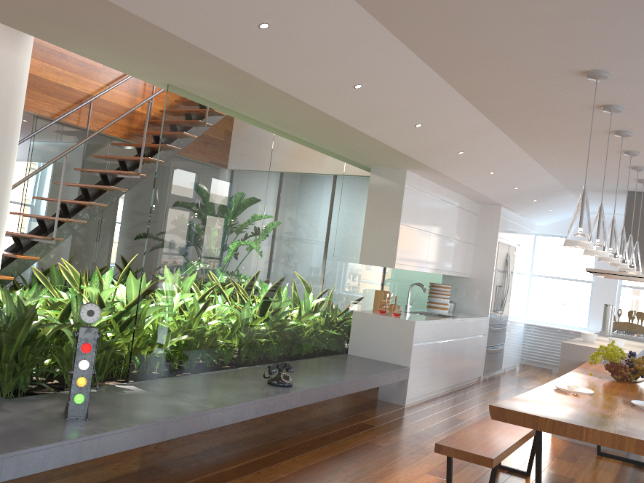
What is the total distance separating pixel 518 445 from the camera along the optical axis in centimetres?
382

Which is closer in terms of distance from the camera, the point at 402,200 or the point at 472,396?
the point at 402,200

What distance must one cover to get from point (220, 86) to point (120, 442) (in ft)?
7.01

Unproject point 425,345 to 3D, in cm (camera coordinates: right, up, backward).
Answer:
(103, -104, -647)

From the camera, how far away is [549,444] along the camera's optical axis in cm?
541

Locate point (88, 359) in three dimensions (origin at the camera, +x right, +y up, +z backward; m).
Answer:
(-1.14, -0.58, -3.15)

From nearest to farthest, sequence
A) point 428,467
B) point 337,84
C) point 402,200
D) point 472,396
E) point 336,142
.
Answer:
1. point 337,84
2. point 428,467
3. point 336,142
4. point 402,200
5. point 472,396

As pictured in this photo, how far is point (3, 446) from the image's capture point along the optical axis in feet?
8.61

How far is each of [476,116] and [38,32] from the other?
10.1 feet

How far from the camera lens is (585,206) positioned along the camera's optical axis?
3.59m

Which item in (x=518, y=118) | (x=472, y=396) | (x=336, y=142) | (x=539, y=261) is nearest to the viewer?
(x=518, y=118)

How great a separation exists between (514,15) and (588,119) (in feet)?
6.43

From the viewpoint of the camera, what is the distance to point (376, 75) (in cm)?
389

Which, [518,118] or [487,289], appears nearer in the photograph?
[518,118]

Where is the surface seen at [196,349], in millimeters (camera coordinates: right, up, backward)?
(-879, -758, -4526)

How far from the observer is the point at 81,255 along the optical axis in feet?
21.5

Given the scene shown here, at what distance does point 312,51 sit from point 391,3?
58cm

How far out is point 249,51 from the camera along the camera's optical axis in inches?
132

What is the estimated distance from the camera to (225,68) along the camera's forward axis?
11.6 feet

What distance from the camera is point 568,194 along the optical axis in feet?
27.5

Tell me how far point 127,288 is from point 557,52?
310cm

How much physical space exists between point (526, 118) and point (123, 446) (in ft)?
11.8
